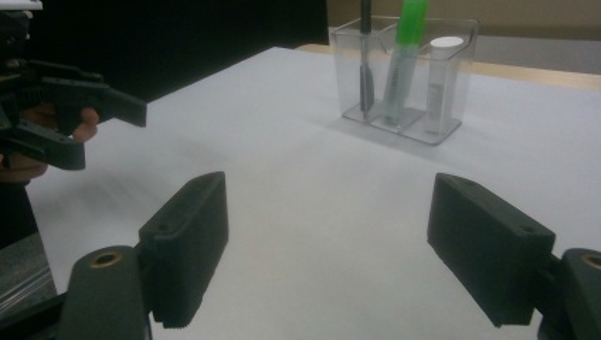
What's the straight distance from the point at 532,16 over to the point at 193,204, in inches? Digits only. 70.6
The point at 428,318 is how far from the camera, in inches? Digits only. 7.0
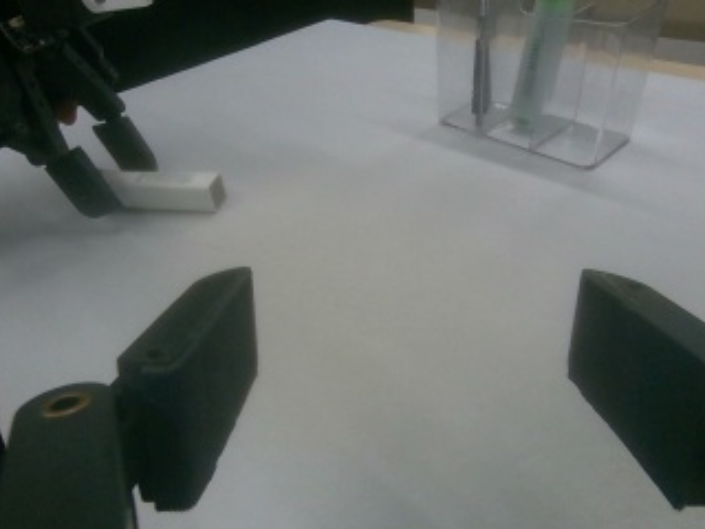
What's the straight distance from the point at 331,261 over to the point at 95,51, in inches? Digits only. 8.1
The point at 254,250 is how far from the camera, in inches? Digits only. 10.8
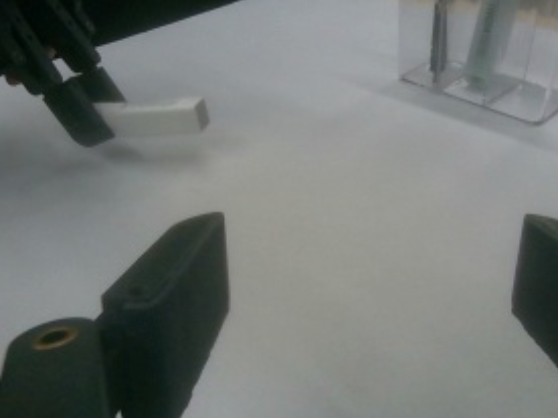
What's the straight distance from the point at 255,235 over to the point at 7,277, in inches? Digits only. 5.2
The point at 282,148 is how far from the camera, in inches? Digits only. 12.1
